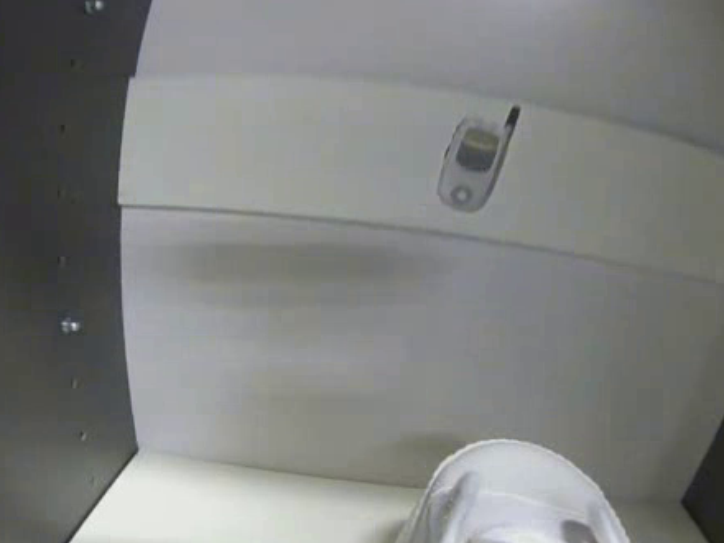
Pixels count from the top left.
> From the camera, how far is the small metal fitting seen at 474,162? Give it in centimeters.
roughly 22.6 cm
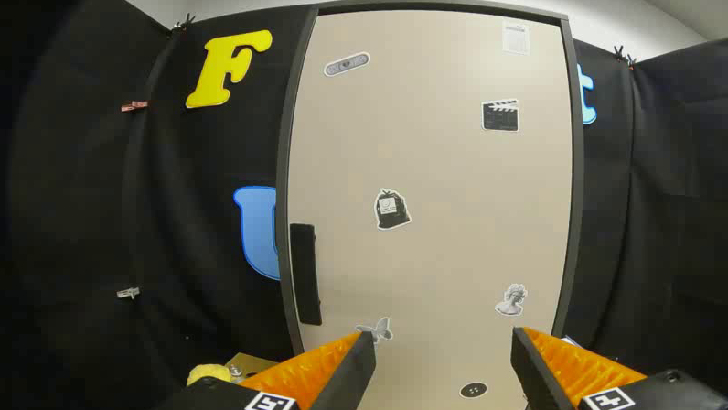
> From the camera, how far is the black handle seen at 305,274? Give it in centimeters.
roughly 37.1 cm
